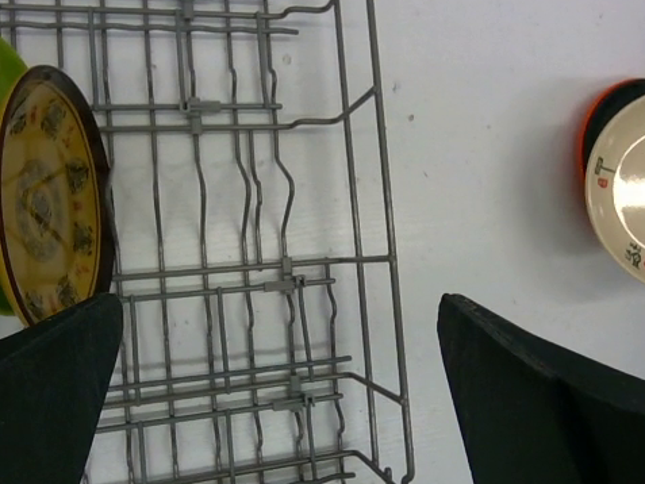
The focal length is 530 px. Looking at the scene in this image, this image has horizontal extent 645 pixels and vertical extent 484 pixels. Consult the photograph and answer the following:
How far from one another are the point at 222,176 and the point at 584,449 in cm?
32.5

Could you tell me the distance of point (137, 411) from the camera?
1.136 feet

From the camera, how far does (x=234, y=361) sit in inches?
14.44

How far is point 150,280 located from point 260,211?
0.089 metres

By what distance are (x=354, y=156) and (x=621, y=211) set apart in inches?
9.20

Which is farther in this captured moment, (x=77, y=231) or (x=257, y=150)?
(x=257, y=150)

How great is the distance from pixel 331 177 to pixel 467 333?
28.2 cm

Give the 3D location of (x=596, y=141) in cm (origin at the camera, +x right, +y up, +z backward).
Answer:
(22.6, 8.3, -44.3)

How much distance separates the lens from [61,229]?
0.975 feet

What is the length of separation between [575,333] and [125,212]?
14.70 inches

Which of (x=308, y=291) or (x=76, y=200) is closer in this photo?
(x=76, y=200)

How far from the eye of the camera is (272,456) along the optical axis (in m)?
0.370

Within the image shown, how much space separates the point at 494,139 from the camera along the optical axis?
441mm

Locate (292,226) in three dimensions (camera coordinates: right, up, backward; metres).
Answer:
(-0.022, 0.011, -0.387)

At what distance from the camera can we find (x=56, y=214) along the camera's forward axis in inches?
11.52

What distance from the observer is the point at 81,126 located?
31.4 centimetres

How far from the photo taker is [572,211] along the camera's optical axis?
459mm

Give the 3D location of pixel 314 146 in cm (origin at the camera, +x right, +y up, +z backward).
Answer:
(-0.6, 7.1, -39.6)

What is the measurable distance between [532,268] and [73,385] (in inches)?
15.74

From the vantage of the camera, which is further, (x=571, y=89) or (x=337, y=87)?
(x=571, y=89)

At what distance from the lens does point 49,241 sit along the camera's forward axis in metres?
0.282

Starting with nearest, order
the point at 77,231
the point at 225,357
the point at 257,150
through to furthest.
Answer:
the point at 77,231
the point at 225,357
the point at 257,150

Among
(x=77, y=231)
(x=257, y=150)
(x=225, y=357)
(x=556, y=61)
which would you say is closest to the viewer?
(x=77, y=231)
